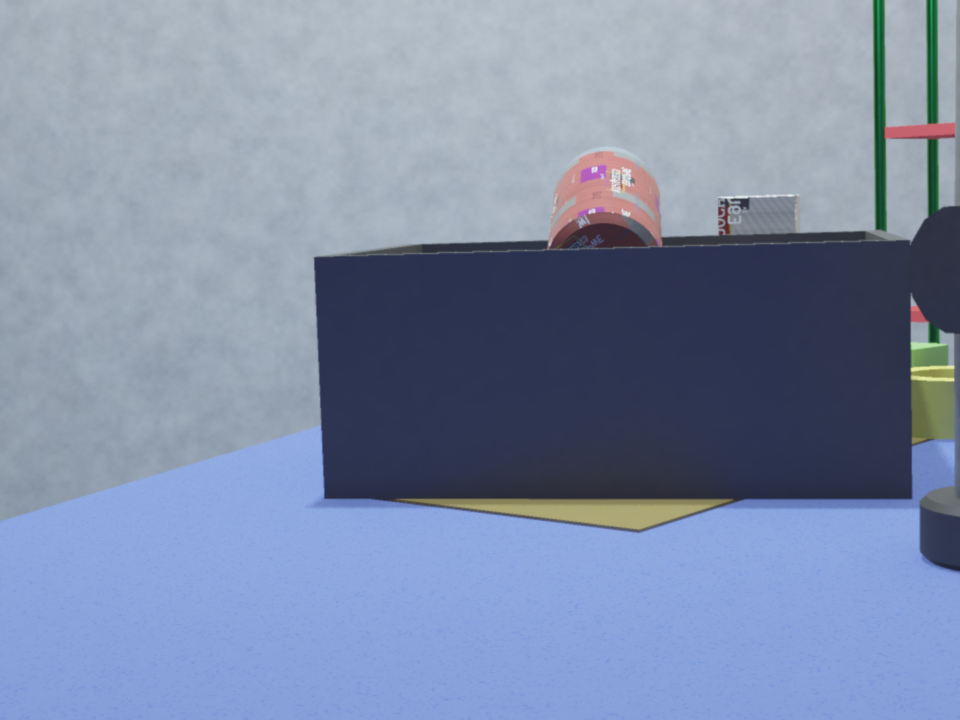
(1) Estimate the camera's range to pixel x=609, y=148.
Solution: Approx. 1.25 m
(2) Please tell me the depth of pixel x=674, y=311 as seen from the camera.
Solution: Approx. 1.06 m
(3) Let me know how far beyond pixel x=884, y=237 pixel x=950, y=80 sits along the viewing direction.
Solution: Approx. 2.65 m
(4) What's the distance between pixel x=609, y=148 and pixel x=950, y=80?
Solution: Approx. 2.74 m
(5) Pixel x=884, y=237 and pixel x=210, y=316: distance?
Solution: Approx. 2.85 m
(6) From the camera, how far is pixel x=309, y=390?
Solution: Approx. 3.82 m
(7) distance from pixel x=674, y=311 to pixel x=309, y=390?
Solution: Approx. 2.81 m
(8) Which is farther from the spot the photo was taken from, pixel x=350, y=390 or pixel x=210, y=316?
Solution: Pixel x=210, y=316
